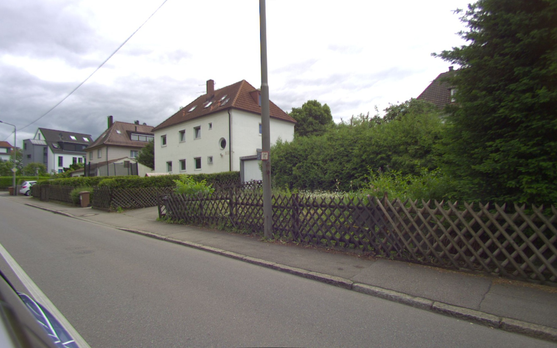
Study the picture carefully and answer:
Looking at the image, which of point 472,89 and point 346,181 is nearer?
point 472,89

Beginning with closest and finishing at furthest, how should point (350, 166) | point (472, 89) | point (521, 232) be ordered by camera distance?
point (521, 232) < point (472, 89) < point (350, 166)

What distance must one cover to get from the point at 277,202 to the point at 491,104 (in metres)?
4.46

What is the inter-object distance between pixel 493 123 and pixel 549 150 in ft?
3.10

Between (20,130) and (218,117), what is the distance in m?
21.7

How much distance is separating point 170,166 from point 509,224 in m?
33.0

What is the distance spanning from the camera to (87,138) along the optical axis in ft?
253

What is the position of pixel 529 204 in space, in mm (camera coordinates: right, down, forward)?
(3648, 437, 4132)

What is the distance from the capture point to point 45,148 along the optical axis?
65.8 meters

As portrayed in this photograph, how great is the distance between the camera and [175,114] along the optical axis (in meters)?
33.0

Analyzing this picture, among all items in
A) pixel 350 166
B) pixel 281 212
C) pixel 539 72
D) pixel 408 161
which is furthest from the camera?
pixel 350 166

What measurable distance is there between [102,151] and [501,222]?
158 ft

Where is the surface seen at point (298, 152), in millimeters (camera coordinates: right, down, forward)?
(1008, -815, 11738)

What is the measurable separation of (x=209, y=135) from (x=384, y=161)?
18972 mm

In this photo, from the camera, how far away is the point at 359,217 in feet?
18.2

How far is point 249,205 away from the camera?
7.53 metres

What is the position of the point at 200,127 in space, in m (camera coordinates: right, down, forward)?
(-6.74, -4.04, 26.52)

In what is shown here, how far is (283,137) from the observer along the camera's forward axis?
94.0 feet

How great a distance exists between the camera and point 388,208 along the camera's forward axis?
6.28 meters

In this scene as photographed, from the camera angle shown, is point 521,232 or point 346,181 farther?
point 346,181

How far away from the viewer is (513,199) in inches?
167

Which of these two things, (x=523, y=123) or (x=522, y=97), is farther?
(x=523, y=123)

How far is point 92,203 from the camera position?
17.6m
